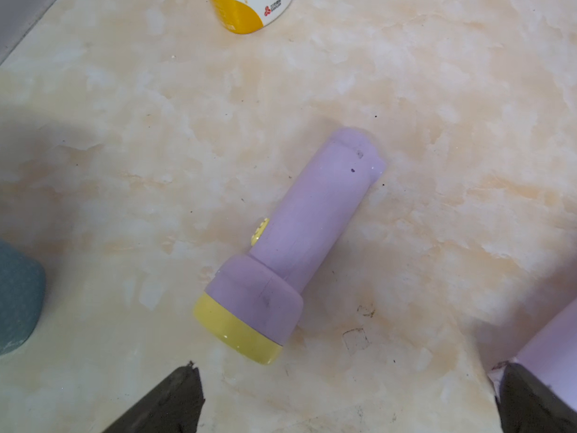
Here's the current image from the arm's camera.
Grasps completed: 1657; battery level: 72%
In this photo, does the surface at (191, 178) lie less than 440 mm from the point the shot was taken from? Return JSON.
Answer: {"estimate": true}
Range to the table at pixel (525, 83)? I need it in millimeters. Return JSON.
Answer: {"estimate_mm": 203}
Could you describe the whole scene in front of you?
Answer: I see a lilac and yellow flashlight lying on a cream surface with a marbled, tan pattern. Parts of other objects show at the edges, including a yellow and white one at the top, a blue-grey one on the left and a lilac one on the right. Two dark gripper fingers reach in from the bottom.
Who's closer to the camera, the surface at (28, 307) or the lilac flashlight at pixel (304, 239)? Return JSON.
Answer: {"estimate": "lilac flashlight at pixel (304, 239)"}
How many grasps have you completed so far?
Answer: I have completed 1657 grasps so far.
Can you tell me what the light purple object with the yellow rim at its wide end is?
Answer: It is a flashlight.
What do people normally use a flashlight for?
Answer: A flashlight is normally used to light up dark places.
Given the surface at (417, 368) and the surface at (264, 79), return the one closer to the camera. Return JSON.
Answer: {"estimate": "surface at (417, 368)"}
